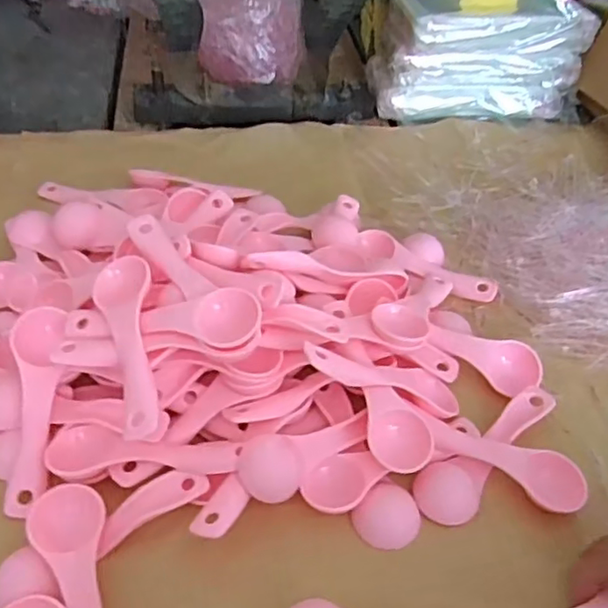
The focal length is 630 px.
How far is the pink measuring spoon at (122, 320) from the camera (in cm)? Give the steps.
Edge pixels: (120, 257), (130, 440)
Physical size across the line of sight ~ 9.9 cm
Apparent size = sqrt((130 - 120)**2 + (440 - 257)**2) = 183 px
Distance from the camera = focal length * physical size / apparent size = 630 * 9.9 / 183 = 34.1 cm
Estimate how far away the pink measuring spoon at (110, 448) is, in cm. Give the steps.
Edge pixels: (44, 453), (237, 446)
Physical size across the line of sight ~ 10.4 cm
Apparent size = sqrt((237 - 44)**2 + (453 - 446)**2) = 193 px
Distance from the camera = focal length * physical size / apparent size = 630 * 10.4 / 193 = 33.9 cm
